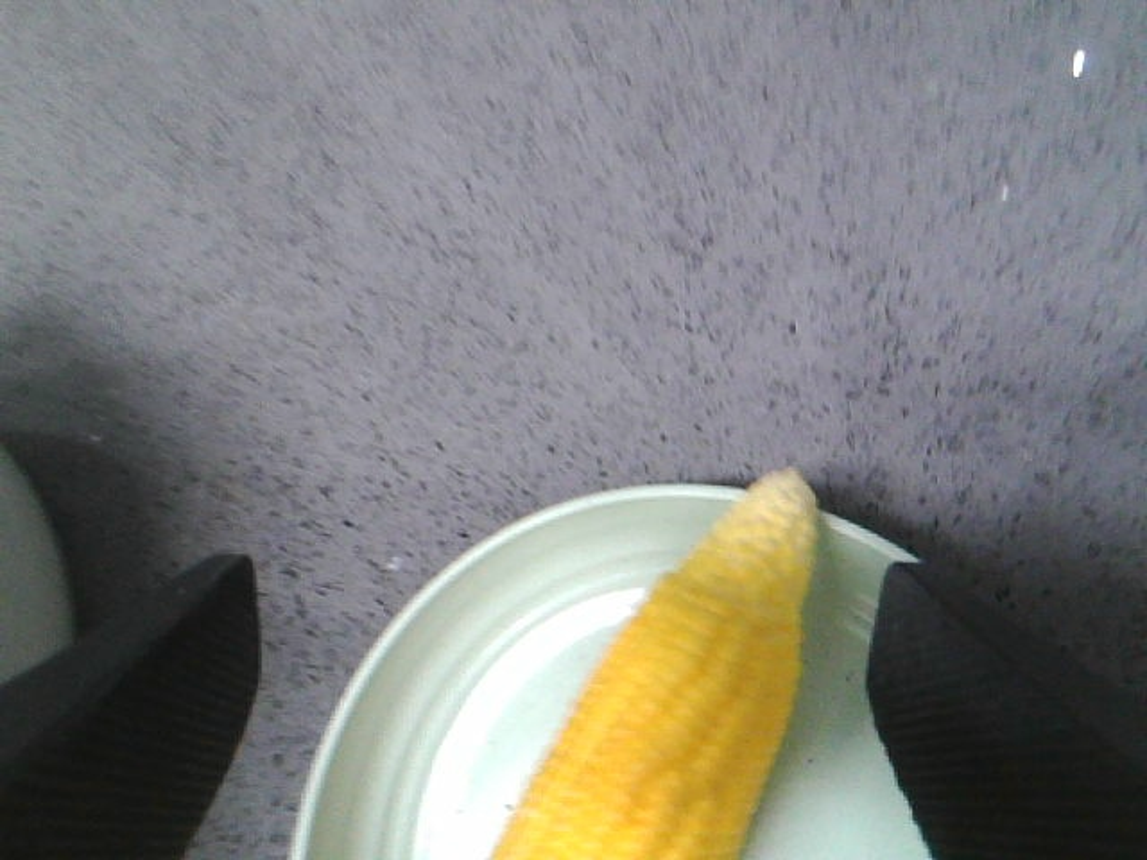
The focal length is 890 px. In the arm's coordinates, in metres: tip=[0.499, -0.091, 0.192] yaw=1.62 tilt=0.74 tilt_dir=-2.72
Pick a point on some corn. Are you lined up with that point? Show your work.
Corn: at (655, 771)
Where the gripper would land if lowered vertically: (689, 654)
Offset right in the picture: about -0.008 m
Offset up in the picture: about -0.024 m
Picture right, in the arm's axes = (cos(yaw), sin(yaw)) = (cos(1.62), sin(1.62)) = (-0.049, 0.999)
Picture up, in the arm's axes = (-sin(yaw), cos(yaw)) = (-0.999, -0.049)
Move = offset right * picture right + offset up * picture up = -0.008 * (-0.049, 0.999) + (-0.024) * (-0.999, -0.049) = (0.024, -0.007) m
Target = tip + move = (0.499, -0.091) + (0.024, -0.007) = (0.523, -0.098) m
Distance to move = sqrt(0.024^2 + (-0.007)^2) = 0.025 m
Lined up (within 0.02 m)? 0.025 >= 0.02, so no
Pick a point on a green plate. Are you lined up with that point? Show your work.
Green plate: at (456, 703)
Where the gripper would land if lowered vertically: (689, 654)
Offset right in the picture: about -0.074 m
Offset up in the picture: about -0.011 m
Picture right, in the arm's axes = (cos(yaw), sin(yaw)) = (cos(1.62), sin(1.62)) = (-0.049, 0.999)
Picture up, in the arm's axes = (-sin(yaw), cos(yaw)) = (-0.999, -0.049)
Move = offset right * picture right + offset up * picture up = -0.074 * (-0.049, 0.999) + (-0.011) * (-0.999, -0.049) = (0.015, -0.073) m
Target = tip + move = (0.499, -0.091) + (0.015, -0.073) = (0.514, -0.164) m
Distance to move = sqrt(0.015^2 + (-0.073)^2) = 0.075 m
Lined up (within 0.02 m)? 0.075 >= 0.02, so no
